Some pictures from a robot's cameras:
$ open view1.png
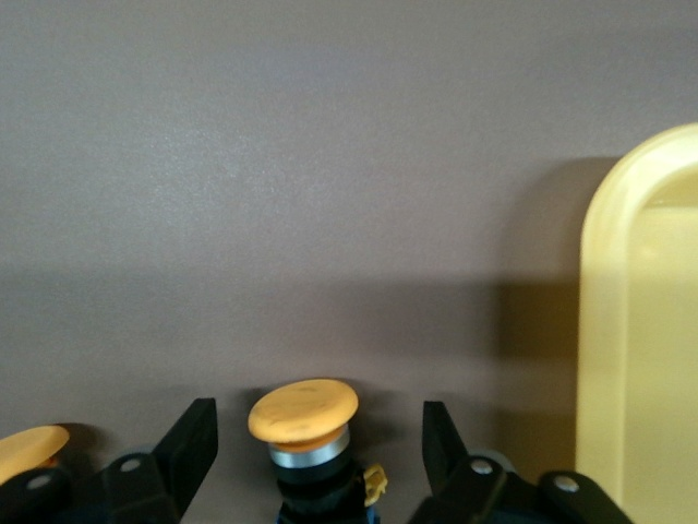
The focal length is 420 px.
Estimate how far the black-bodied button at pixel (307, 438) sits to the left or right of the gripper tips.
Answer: 0.004 metres left.
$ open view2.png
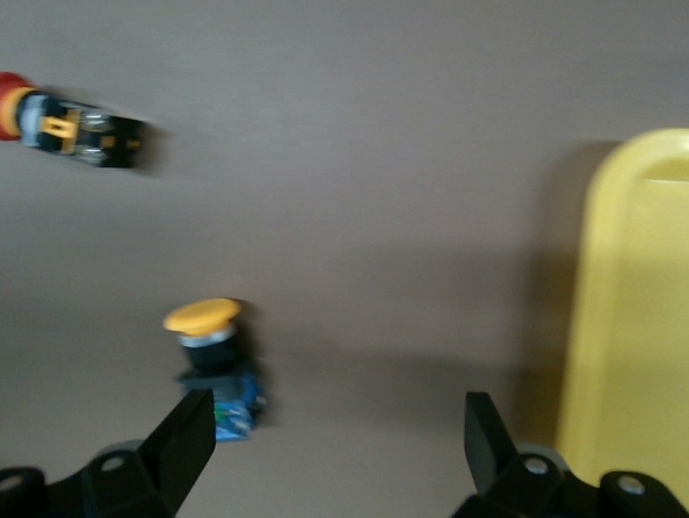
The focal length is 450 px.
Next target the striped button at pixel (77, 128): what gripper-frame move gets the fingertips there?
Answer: 0.147 metres left, 0.111 metres up, 0.088 metres forward.
